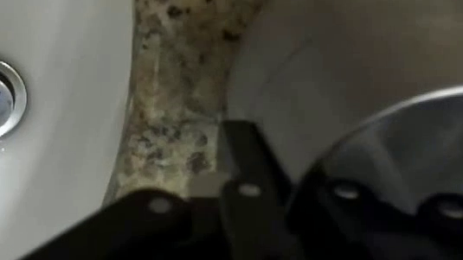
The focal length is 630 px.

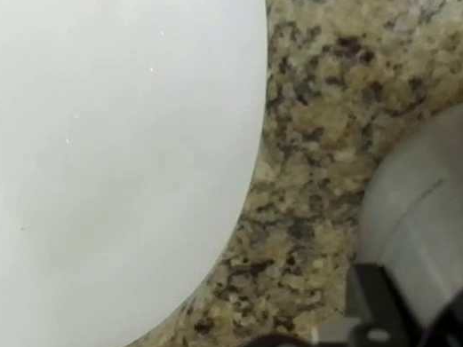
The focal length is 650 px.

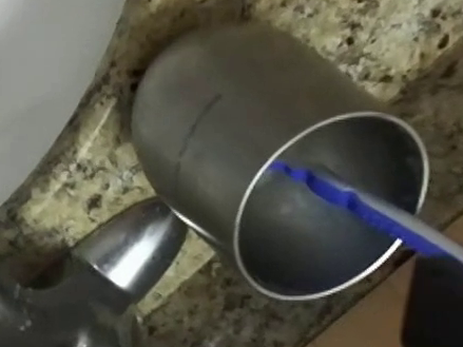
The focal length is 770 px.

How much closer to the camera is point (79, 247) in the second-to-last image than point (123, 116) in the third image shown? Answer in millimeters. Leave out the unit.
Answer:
48
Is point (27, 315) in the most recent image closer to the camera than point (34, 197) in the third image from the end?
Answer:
Yes
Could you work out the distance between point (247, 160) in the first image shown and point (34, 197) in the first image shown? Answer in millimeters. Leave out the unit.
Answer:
254
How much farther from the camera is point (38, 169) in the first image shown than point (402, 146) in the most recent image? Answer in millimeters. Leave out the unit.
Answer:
68
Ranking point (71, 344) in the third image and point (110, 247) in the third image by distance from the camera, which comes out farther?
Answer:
point (110, 247) in the third image
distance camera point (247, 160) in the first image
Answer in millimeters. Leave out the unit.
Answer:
146
